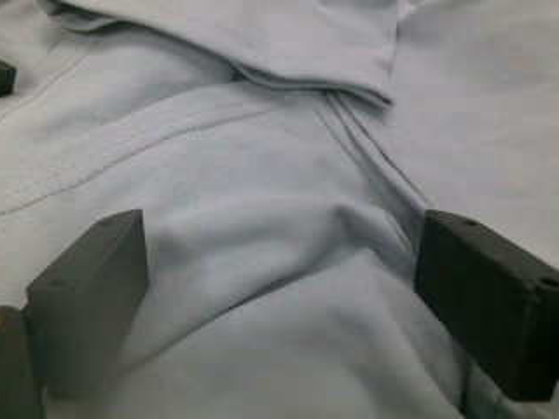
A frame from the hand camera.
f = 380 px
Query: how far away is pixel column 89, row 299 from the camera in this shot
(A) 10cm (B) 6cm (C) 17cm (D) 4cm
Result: (B)
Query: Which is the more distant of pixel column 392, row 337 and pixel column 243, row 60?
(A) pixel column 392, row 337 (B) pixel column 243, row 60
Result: (B)
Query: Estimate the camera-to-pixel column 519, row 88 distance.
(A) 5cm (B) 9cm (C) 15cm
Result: (C)
